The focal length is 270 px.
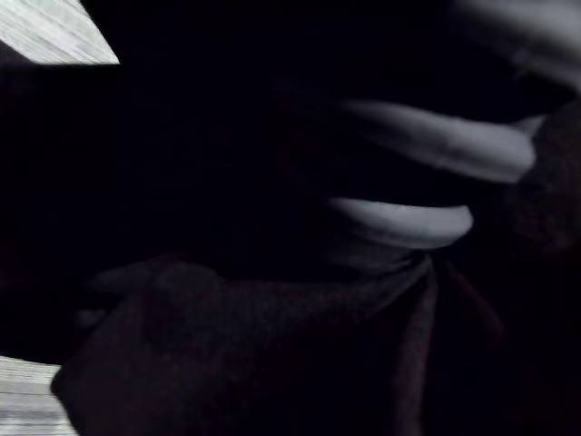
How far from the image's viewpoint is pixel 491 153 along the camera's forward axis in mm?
60

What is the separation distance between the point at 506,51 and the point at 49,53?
72.3 centimetres

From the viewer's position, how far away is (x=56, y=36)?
1.668 ft

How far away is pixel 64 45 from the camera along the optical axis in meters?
0.52

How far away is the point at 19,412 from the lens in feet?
1.34

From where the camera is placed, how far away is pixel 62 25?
1.693ft

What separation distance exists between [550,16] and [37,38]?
74.4 centimetres

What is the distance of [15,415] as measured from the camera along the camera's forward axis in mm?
406

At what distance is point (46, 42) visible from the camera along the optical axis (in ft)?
1.63

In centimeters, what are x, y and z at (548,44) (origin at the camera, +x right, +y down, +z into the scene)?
(4.8, -3.5, 5.2)

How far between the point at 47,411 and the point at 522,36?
2.194 ft

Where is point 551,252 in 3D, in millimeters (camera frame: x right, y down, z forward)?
(66, 7, 71)

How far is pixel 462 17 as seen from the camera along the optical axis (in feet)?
0.17

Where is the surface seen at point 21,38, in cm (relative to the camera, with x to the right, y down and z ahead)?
(-49.0, -33.3, 47.4)

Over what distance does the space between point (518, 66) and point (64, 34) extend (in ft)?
2.47

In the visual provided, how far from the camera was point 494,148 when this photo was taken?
0.199 ft
